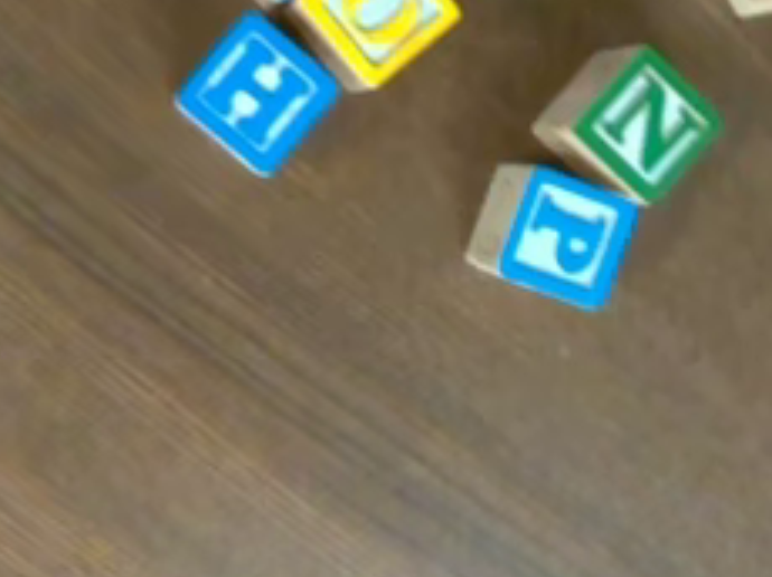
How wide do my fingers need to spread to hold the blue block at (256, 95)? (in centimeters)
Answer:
Approximately 2.9 cm.
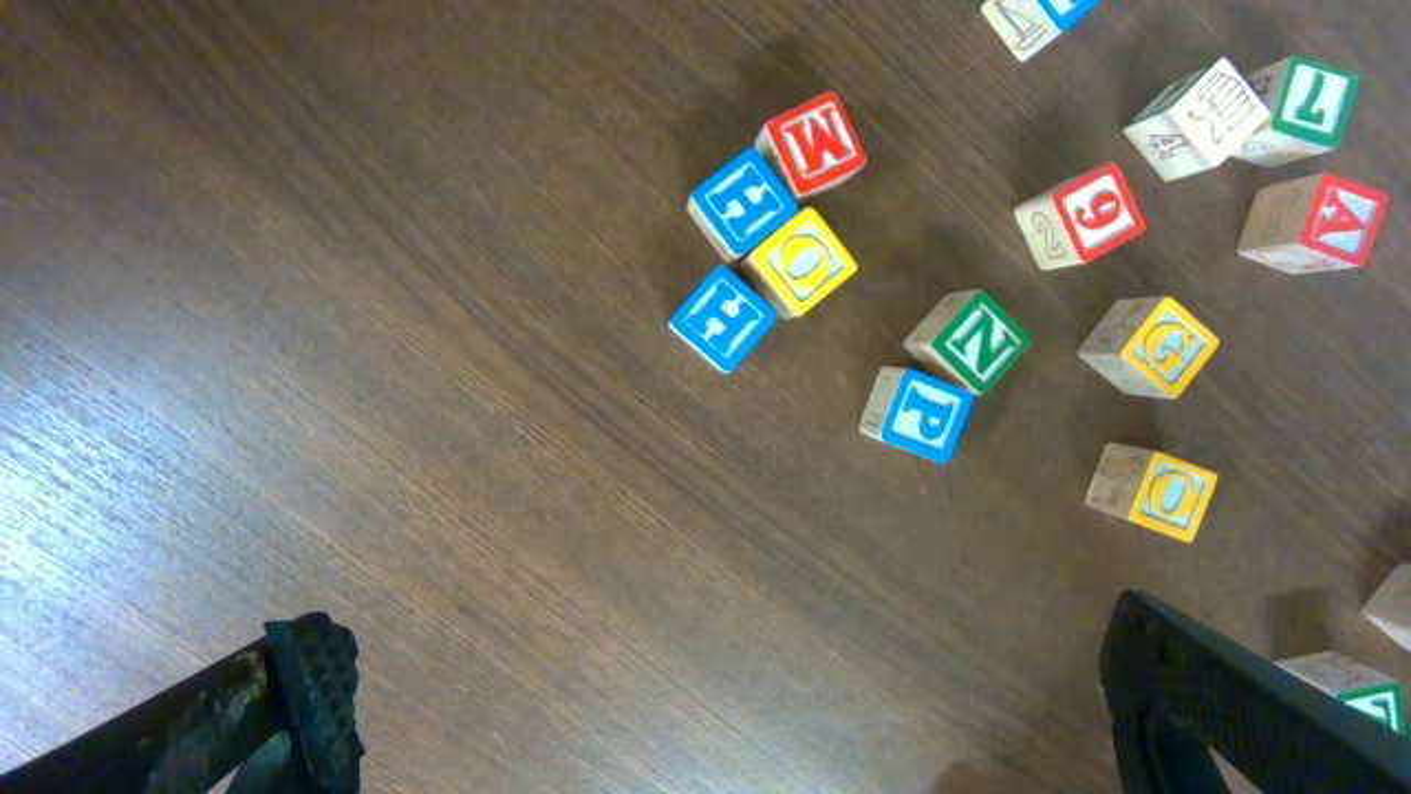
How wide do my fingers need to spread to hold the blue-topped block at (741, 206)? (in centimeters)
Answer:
Approximately 3.4 cm.
